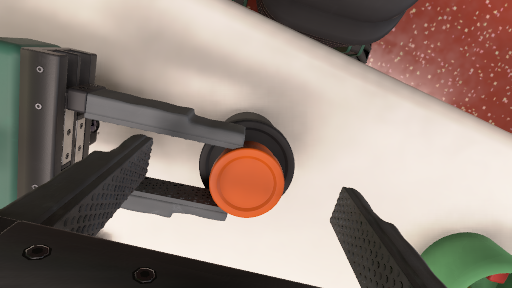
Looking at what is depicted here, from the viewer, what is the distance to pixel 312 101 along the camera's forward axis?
11.57 inches

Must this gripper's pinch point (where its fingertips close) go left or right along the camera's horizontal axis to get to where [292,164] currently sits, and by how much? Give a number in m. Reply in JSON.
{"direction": "right", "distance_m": 0.033}

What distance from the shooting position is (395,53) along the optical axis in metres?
1.02

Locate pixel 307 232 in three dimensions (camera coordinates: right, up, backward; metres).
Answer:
(0.054, -0.092, -0.332)

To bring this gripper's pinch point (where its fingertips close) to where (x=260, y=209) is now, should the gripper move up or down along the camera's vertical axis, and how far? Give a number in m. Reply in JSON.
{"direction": "down", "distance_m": 0.021}

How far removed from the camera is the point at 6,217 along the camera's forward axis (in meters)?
0.08

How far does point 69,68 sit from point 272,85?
16.0 cm

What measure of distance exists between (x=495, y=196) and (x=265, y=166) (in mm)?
271

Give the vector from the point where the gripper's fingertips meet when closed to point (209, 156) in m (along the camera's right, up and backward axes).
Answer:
(-0.028, 0.012, -0.047)

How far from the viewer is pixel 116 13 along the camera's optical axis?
0.27 m

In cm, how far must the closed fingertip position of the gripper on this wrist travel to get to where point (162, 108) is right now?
6.8

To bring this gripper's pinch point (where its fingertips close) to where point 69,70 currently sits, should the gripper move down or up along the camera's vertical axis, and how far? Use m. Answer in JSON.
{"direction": "up", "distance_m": 0.066}

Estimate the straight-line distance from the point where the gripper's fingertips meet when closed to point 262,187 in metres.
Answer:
0.03

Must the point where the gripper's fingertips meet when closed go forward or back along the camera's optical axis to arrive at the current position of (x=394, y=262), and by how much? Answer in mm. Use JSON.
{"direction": "back", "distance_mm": 65}

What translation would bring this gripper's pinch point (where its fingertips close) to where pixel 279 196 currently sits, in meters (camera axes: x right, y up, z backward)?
(0.021, -0.012, -0.021)

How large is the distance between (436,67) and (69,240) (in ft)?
3.89

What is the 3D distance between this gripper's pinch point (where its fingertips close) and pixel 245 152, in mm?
21

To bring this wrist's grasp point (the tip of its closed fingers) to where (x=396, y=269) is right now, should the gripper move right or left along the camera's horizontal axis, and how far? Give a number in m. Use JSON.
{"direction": "right", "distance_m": 0.057}

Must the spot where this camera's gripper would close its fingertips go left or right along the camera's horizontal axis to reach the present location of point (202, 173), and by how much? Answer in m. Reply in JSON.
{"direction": "left", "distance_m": 0.033}

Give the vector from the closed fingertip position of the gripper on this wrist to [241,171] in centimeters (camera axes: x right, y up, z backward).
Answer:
(-0.3, 0.4, -1.8)
